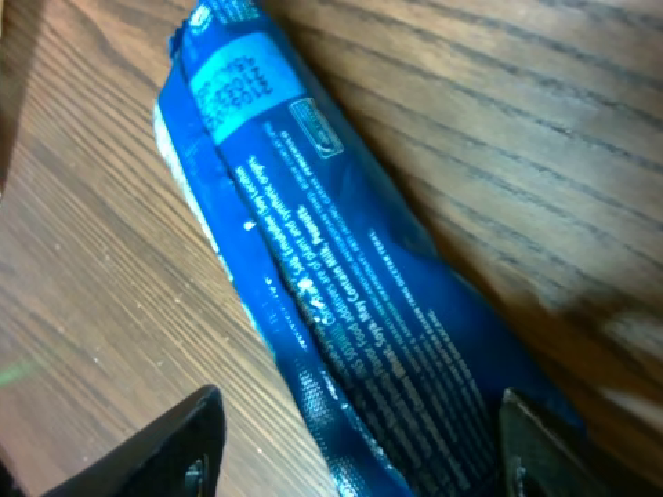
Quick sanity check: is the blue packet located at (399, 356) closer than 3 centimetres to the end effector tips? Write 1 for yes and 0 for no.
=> 1
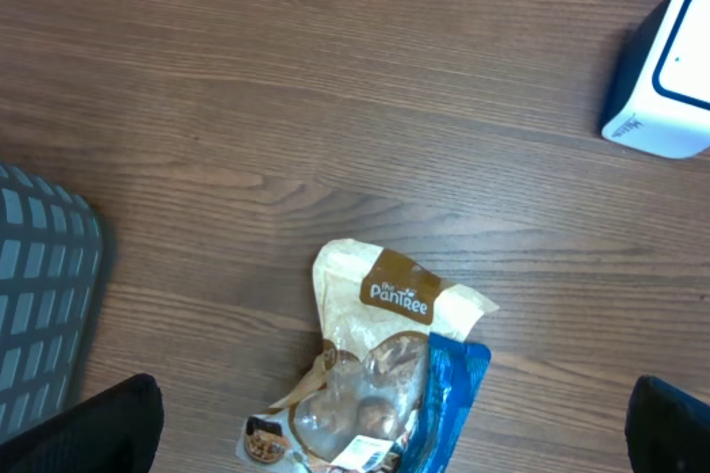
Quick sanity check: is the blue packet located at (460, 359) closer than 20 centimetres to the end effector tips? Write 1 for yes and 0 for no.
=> 0
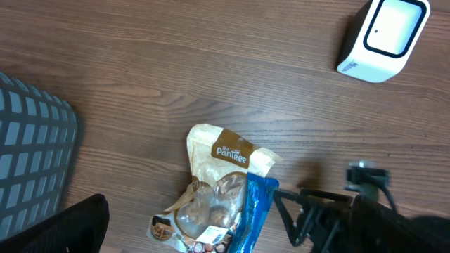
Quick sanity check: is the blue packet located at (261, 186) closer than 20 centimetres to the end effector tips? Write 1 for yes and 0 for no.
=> 0
